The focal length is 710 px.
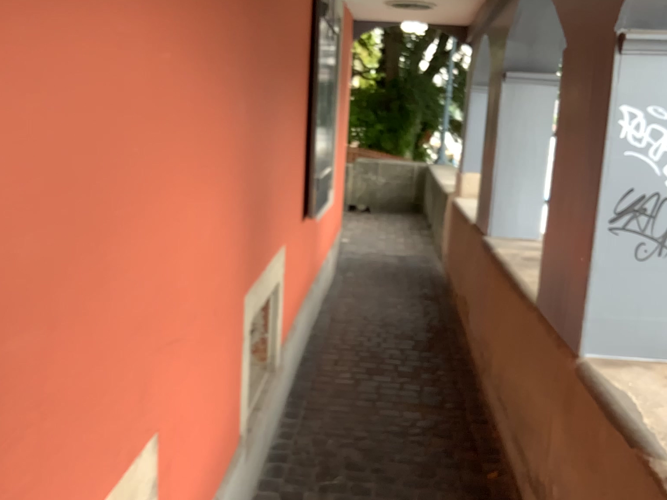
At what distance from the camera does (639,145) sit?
6.53ft

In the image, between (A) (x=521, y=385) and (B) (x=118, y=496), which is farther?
(A) (x=521, y=385)

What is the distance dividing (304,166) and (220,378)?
183cm

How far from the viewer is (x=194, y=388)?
166cm

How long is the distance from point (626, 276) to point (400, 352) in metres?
2.25

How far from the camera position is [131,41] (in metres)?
1.11

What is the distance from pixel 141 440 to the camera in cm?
130

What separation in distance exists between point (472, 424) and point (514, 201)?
4.81ft

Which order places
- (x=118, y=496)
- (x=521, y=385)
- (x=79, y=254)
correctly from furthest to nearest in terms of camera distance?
(x=521, y=385), (x=118, y=496), (x=79, y=254)

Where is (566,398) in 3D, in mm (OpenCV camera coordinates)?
(704, 447, 2115)

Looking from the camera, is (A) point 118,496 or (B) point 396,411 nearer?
(A) point 118,496

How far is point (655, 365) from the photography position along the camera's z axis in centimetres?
207

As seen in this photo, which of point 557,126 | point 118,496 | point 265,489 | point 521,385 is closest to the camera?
point 118,496

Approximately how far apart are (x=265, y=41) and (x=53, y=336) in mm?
1639

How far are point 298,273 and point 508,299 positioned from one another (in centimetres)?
109

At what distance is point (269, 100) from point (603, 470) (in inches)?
62.0

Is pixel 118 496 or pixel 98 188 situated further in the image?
pixel 118 496

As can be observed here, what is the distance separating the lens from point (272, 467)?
9.03ft

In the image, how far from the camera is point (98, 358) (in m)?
1.07

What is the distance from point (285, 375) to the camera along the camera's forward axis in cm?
339

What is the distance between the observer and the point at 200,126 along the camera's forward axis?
1.56m

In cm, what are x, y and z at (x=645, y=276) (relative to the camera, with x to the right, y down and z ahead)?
(91, 8, 206)

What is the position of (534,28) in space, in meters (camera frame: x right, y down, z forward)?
(1.08, -1.19, 3.82)
